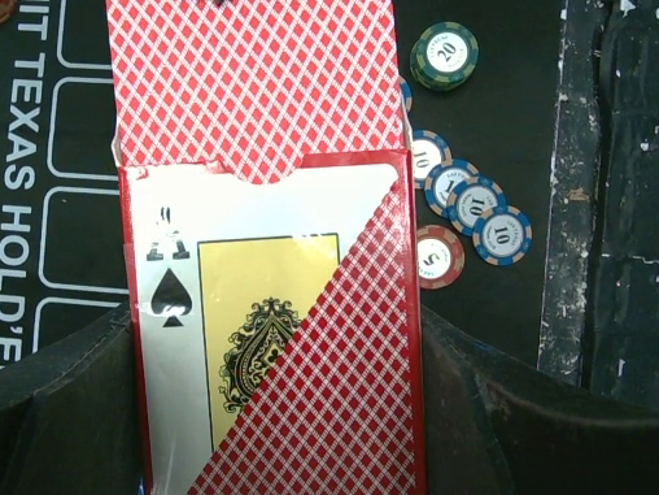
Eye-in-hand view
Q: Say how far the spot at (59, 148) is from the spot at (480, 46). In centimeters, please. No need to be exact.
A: Approx. 30 centimeters.
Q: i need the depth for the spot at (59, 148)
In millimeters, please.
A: Approx. 345 millimeters.
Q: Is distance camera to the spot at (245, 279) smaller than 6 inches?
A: Yes.
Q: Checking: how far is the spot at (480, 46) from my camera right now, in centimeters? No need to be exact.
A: Approx. 36 centimeters.
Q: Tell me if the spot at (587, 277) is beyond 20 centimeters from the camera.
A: Yes.
